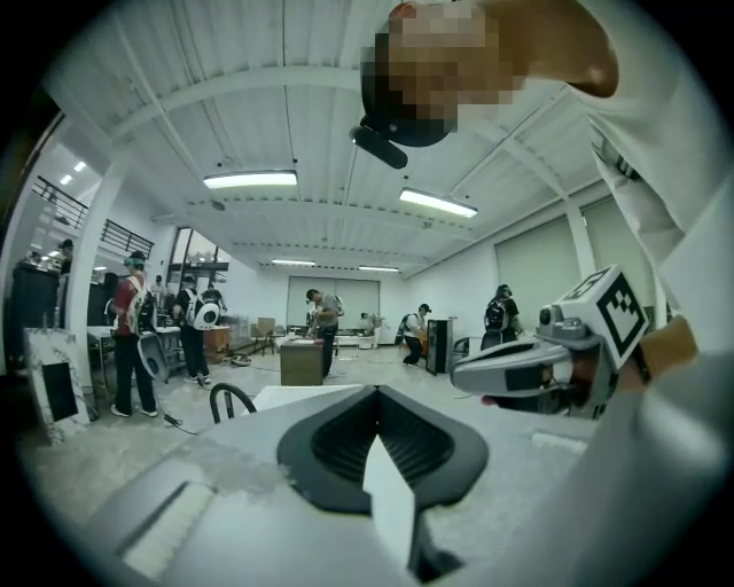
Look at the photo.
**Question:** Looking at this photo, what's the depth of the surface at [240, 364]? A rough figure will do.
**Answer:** 2.8 m.

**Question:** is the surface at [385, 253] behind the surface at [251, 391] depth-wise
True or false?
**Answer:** True.

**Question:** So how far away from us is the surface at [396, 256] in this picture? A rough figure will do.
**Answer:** 4.5 m.

